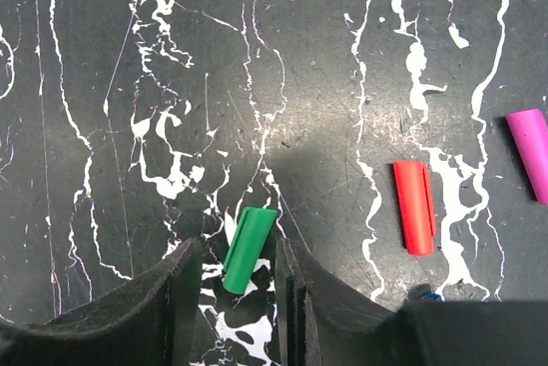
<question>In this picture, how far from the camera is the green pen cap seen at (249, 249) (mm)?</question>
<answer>176 mm</answer>
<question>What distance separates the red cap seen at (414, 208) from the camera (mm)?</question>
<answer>168 mm</answer>
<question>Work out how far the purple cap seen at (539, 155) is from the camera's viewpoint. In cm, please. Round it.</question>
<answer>16 cm</answer>
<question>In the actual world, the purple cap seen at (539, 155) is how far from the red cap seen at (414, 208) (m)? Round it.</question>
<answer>0.05 m</answer>
